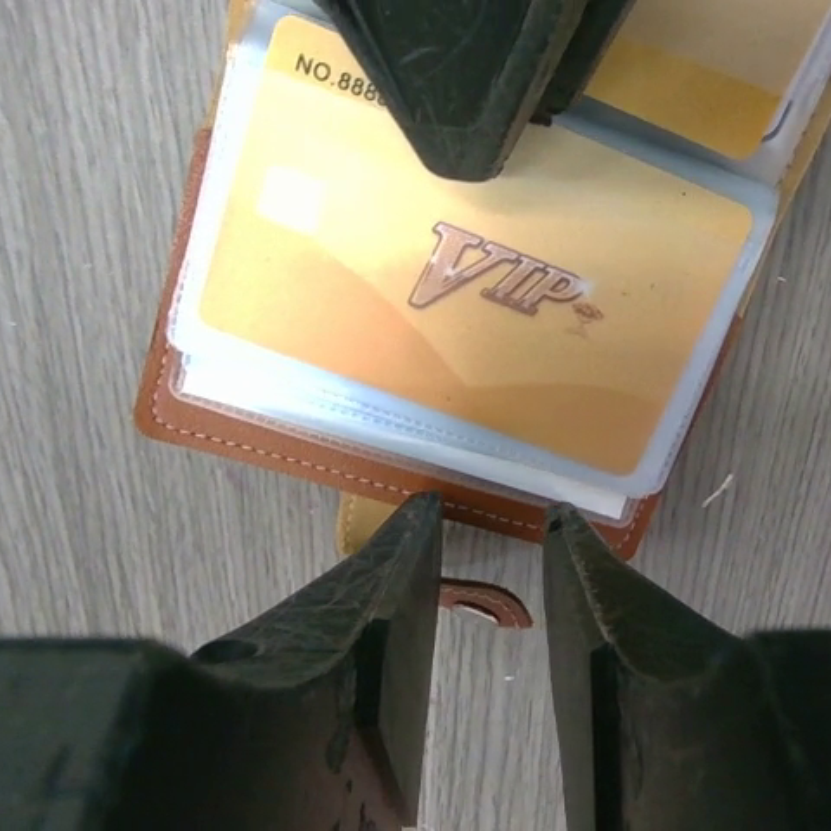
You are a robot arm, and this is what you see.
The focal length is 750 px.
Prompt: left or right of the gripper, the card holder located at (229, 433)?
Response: left

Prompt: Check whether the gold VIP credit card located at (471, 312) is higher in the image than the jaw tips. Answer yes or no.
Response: yes

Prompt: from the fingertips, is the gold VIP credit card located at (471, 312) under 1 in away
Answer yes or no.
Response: no

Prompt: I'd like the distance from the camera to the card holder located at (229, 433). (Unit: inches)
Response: 5.5 in

